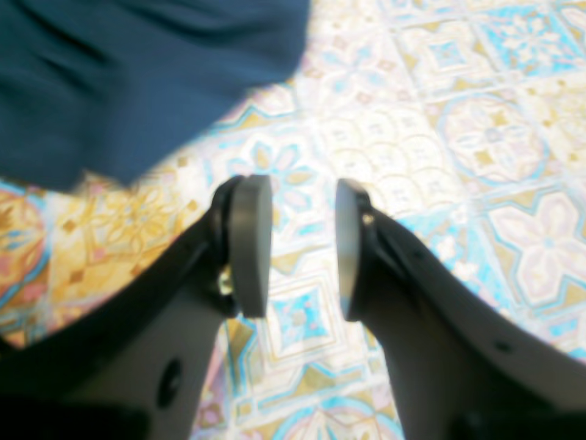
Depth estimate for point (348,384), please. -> Close to 18.4 centimetres.
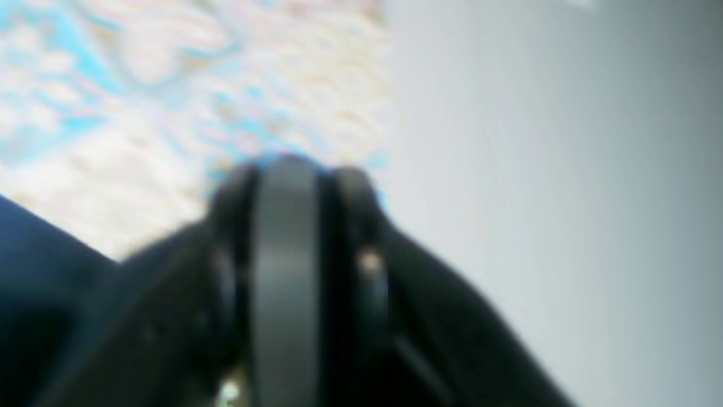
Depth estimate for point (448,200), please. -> Close to 46.4 centimetres.
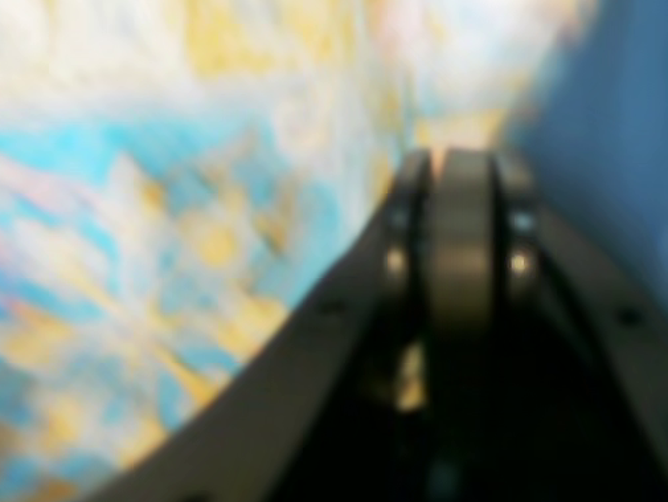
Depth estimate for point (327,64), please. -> Close to 14.2 centimetres.
